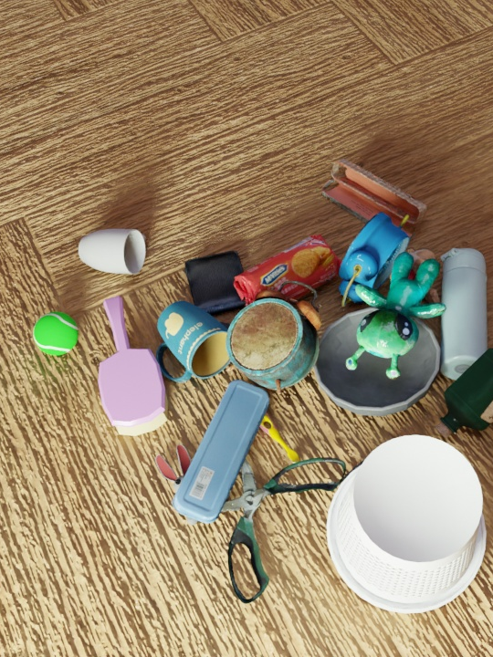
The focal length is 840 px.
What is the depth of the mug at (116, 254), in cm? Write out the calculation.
Edges: (77, 250), (146, 250)
Physical size parallel to the image plane: about 11.1 cm
Apparent size = 146 - 77 = 69 px
Distance = focal length * physical size / apparent size = 840 * 11.1 / 69 = 135.1 cm
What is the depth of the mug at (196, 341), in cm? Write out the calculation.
Edges: (183, 301), (183, 382)
Physical size parallel to the image plane: about 11.9 cm
Apparent size = 382 - 301 = 81 px
Distance = focal length * physical size / apparent size = 840 * 11.9 / 81 = 123.4 cm
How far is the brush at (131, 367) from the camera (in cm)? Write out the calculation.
Edges: (114, 296), (141, 434)
Physical size parallel to the image plane: about 20.5 cm
Apparent size = sqrt((141 - 114)^2 + (434 - 296)^2) = 141 px
Distance = focal length * physical size / apparent size = 840 * 20.5 / 141 = 122.1 cm
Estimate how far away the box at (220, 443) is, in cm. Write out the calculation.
Edges: (256, 385), (188, 519)
Physical size parallel to the image plane: about 20.1 cm
Apparent size = sqrt((256 - 188)^2 + (519 - 385)^2) = 150 px
Distance = focal length * physical size / apparent size = 840 * 20.1 / 150 = 112.6 cm
